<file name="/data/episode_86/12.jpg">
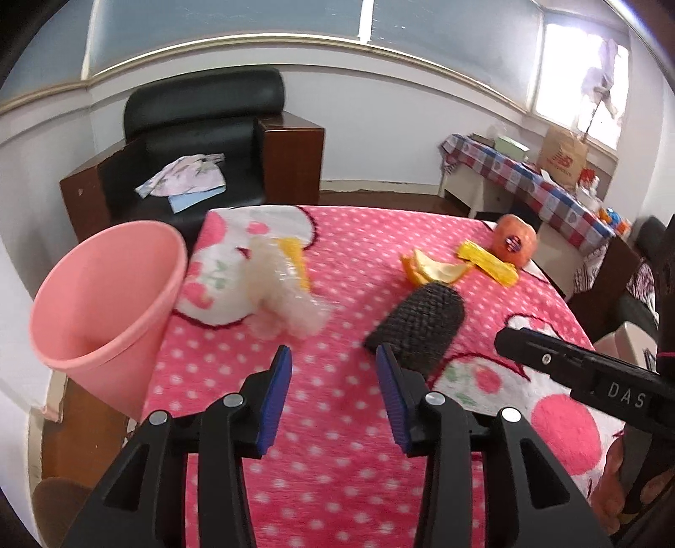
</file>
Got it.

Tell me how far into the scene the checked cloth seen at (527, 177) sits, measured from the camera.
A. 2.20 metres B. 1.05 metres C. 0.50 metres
B
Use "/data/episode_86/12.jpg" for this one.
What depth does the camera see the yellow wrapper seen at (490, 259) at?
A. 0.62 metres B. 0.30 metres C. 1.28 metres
B
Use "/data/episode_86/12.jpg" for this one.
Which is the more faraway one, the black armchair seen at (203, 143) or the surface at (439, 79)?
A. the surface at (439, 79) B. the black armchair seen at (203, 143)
A
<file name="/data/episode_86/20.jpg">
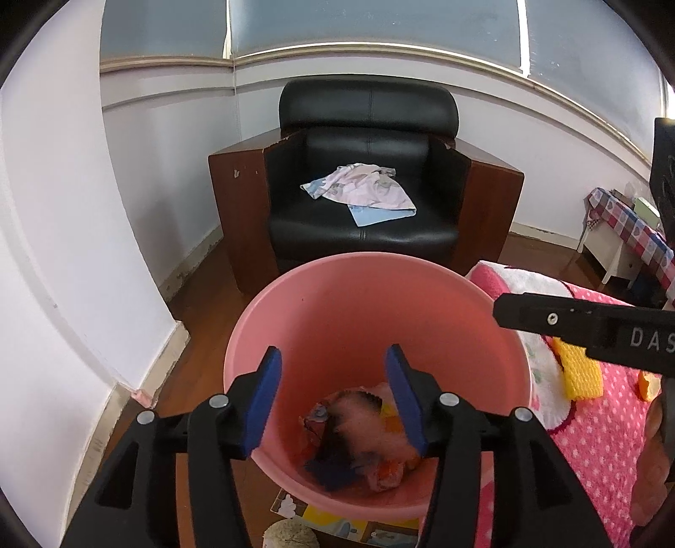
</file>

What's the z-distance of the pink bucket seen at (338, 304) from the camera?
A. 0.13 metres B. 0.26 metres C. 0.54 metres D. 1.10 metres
B
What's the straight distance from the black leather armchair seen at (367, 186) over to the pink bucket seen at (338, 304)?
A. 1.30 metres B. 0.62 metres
B
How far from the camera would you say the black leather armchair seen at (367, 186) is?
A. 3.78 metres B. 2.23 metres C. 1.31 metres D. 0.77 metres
D
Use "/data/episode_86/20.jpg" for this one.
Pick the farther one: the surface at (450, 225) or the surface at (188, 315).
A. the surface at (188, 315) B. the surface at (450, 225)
A
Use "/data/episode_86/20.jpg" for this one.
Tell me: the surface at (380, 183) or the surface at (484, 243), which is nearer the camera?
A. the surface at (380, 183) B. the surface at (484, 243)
B
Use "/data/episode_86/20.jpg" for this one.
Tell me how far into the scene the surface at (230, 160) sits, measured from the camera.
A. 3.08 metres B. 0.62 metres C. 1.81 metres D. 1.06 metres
B
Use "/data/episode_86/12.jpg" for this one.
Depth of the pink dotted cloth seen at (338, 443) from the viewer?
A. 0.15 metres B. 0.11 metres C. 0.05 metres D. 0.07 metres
A
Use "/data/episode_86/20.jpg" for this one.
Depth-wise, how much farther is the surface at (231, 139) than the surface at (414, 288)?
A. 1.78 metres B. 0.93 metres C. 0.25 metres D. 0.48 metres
B
